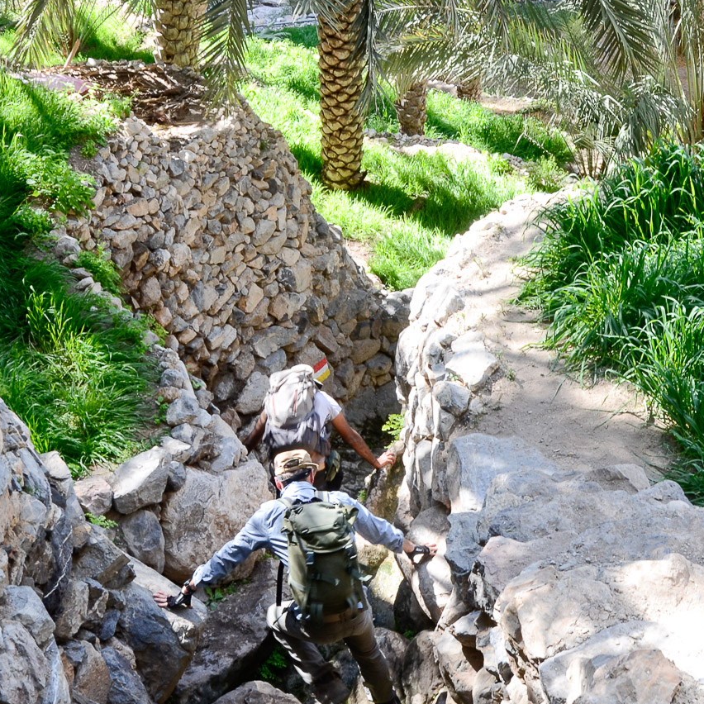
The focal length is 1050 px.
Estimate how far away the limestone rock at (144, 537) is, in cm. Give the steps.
Edges: (137, 511), (158, 572)
True span ≈ 31.8 cm
Apparent span = √((158 − 137)² + (572 − 511)²) = 65 px
Distance from the camera = focal length × true span / apparent span = 1050 × 31.8 / 65 = 513.7 cm
